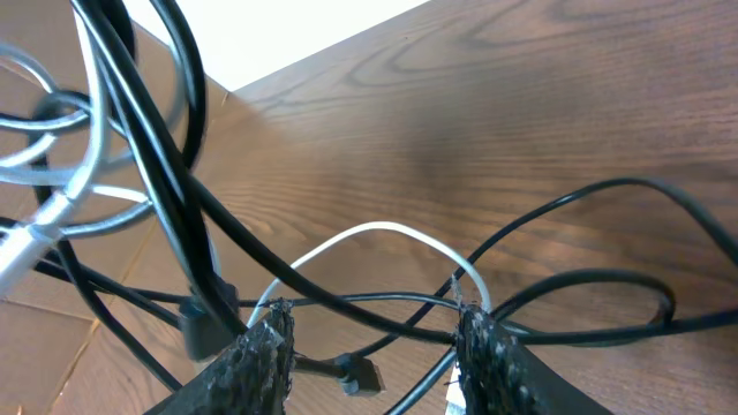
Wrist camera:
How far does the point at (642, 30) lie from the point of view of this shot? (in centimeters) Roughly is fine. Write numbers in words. twenty-seven centimetres
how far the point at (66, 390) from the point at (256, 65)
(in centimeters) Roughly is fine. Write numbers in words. seventy-four centimetres
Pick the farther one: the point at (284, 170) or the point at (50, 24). the point at (50, 24)
